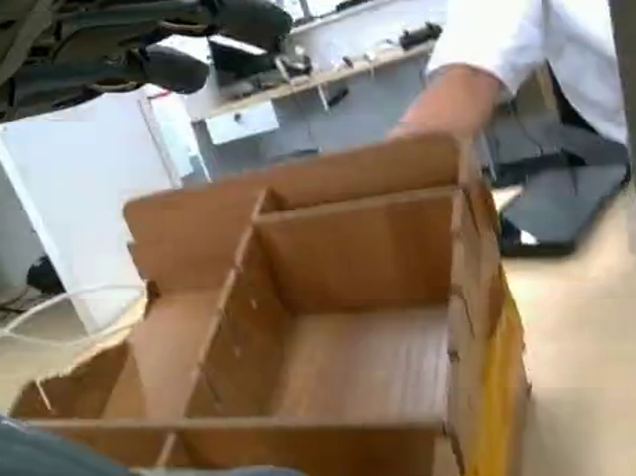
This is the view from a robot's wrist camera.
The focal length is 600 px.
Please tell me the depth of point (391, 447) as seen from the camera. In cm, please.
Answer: Around 17.1 centimeters
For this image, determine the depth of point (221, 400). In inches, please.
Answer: Around 8.6 inches
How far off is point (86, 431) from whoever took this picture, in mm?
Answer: Around 219 millimeters
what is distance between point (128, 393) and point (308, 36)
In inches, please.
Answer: Around 103.6 inches
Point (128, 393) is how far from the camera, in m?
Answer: Around 0.278 meters
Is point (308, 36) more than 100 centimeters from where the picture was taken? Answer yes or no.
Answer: Yes
